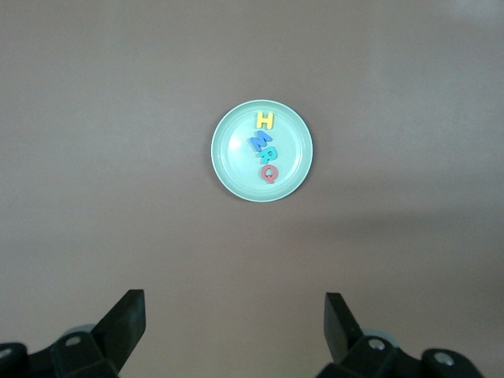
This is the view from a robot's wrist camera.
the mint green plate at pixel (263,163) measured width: 8 in
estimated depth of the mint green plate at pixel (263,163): 24 in
